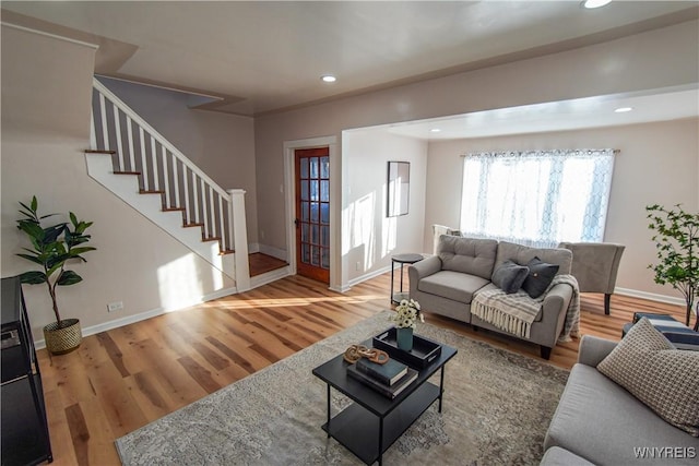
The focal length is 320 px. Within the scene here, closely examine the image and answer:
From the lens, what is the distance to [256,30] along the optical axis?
2.19 meters

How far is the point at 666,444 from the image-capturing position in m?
1.42

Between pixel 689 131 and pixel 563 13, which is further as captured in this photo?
pixel 689 131

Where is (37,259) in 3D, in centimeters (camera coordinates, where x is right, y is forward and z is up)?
(-268, 273, -23)

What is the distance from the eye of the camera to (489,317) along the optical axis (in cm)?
310

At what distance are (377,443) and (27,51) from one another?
139 inches

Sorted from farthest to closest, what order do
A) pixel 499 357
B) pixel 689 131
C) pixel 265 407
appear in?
1. pixel 689 131
2. pixel 499 357
3. pixel 265 407

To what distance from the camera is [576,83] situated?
2428mm

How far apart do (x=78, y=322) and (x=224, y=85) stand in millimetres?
2853

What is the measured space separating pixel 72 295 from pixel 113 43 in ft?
7.83

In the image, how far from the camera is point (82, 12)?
1.99m

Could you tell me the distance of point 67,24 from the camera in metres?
2.14

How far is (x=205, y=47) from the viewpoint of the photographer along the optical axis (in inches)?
98.7

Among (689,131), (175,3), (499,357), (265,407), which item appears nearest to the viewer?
(175,3)

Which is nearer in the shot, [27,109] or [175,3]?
[175,3]

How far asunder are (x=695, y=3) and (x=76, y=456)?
4462mm

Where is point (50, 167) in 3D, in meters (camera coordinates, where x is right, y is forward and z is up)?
(-2.77, 2.94, 0.61)

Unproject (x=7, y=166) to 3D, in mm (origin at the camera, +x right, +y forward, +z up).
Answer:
(-2970, 2752, 578)

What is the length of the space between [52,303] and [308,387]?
8.56ft

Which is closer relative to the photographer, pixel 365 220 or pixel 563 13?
pixel 563 13

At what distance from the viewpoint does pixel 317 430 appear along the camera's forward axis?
2059 mm

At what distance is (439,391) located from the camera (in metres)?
2.25

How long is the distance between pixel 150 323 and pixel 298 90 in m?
3.14
